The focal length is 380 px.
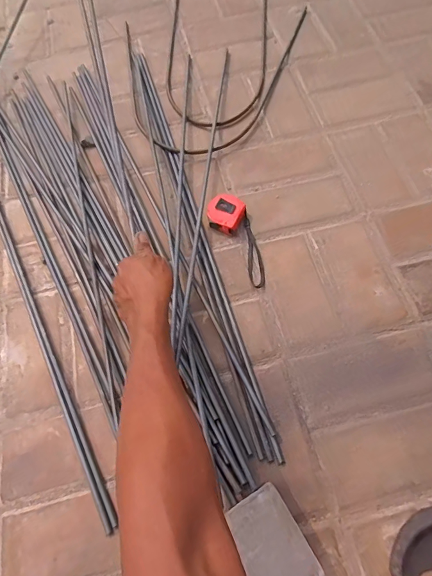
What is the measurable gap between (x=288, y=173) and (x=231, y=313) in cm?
30.2

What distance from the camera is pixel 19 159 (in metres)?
0.76

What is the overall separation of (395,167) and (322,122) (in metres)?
0.17

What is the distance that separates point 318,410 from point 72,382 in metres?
0.36

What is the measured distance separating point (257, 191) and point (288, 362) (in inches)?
12.62

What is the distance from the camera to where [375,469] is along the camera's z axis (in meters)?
0.48

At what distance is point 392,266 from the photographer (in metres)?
0.60

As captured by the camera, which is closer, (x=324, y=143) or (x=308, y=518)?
(x=308, y=518)

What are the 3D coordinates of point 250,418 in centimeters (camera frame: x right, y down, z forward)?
(4.8, 17.9, 51.6)

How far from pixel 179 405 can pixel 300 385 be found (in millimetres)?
274

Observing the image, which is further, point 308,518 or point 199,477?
point 308,518

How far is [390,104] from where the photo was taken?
758 mm

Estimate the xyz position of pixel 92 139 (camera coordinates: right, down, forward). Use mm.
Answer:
(-247, -297, 770)

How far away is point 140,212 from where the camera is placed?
2.248 ft

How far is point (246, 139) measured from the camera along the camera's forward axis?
0.75 meters

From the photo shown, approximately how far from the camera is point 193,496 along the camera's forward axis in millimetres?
256

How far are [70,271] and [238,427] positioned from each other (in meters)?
0.38

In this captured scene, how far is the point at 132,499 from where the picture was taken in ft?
0.82

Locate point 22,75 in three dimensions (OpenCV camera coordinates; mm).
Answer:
(-446, -492, 892)

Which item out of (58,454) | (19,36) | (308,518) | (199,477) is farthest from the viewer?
(19,36)

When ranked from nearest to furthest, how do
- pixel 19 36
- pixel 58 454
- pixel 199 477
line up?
pixel 199 477, pixel 58 454, pixel 19 36

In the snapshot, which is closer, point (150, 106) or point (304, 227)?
point (304, 227)

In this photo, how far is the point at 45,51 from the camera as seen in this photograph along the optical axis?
3.067 feet
